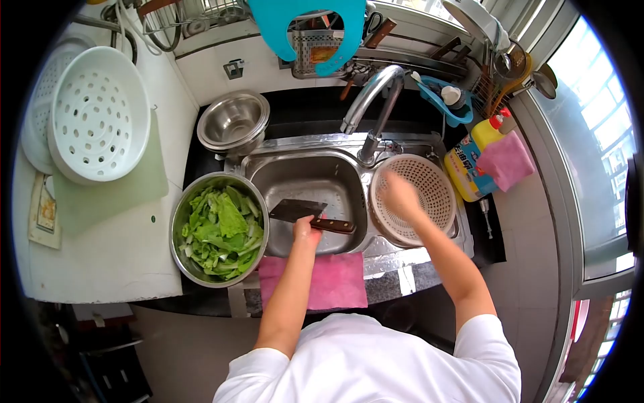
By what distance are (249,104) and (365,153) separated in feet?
1.24

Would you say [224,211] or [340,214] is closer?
[224,211]

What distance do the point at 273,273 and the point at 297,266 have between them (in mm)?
133

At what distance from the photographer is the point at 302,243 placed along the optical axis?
44.5 centimetres

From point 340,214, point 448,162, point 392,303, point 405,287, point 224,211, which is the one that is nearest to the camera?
point 224,211

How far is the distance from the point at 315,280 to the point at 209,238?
29.2 centimetres

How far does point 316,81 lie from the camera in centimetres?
61.0

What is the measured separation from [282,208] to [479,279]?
553mm

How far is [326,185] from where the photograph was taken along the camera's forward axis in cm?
75.1

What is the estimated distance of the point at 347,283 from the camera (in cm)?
51.8

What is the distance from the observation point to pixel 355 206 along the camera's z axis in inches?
28.96

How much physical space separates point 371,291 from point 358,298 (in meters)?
0.04

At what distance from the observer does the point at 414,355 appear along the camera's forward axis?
0.664 feet

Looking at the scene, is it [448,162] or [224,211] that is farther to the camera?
[448,162]

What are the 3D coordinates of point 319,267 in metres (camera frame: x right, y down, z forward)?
(-0.023, 0.166, 0.533)

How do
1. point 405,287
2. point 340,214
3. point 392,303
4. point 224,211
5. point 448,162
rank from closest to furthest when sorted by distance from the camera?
point 224,211 → point 405,287 → point 448,162 → point 340,214 → point 392,303

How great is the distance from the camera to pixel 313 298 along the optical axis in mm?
504

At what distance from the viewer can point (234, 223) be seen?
47.3 centimetres

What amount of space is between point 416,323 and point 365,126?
110.3 cm

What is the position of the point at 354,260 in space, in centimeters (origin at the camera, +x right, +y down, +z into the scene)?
(7.2, 15.0, 54.1)

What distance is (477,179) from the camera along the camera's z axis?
0.53 metres

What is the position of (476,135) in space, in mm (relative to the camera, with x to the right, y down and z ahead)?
(439, -204, 470)

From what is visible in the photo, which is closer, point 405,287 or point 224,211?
point 224,211
